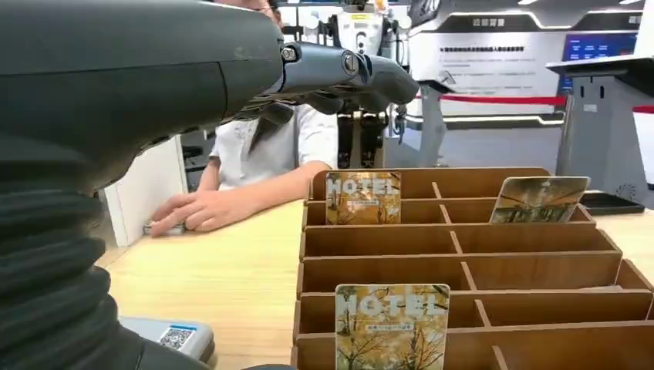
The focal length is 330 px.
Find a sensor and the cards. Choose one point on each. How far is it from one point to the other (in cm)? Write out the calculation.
Sensor: pixel (165, 335), depth ≈ 24.4 cm
Cards: pixel (363, 198), depth ≈ 23.9 cm
Offset across the image ≈ 17.9 cm
Depth offset = 24.4 − 23.9 = 0.5 cm
Total distance = √(offset across the image² + depth offset²) = √(17.9² + 0.5²) = 17.9 cm
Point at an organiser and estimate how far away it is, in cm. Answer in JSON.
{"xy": [463, 239], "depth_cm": 22.5}
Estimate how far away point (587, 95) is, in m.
1.284
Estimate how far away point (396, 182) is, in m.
0.241
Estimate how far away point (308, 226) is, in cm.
22.6
